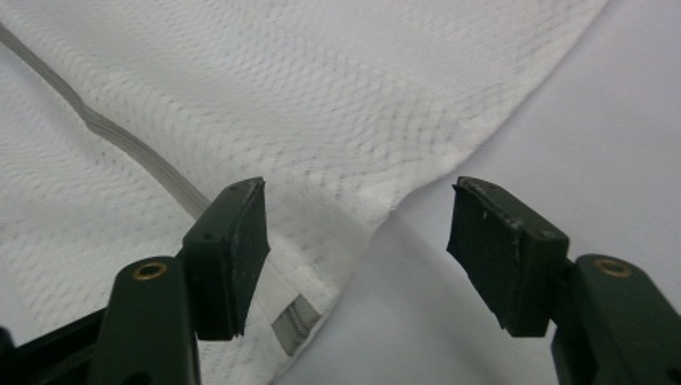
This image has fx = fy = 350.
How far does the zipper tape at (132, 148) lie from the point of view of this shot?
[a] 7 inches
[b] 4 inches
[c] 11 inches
a

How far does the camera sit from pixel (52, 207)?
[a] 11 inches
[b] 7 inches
b

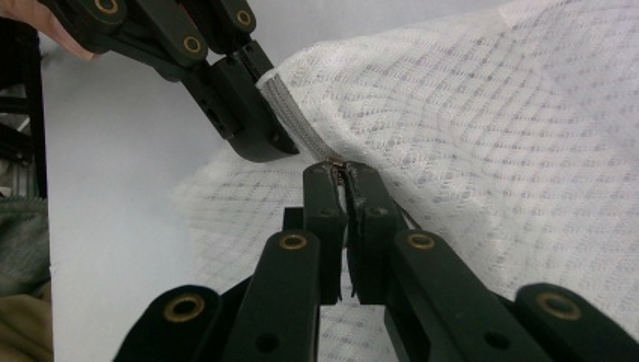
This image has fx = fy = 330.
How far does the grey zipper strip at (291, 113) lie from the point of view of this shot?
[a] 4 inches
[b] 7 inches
a

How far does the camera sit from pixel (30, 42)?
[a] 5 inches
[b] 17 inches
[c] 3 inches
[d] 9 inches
d

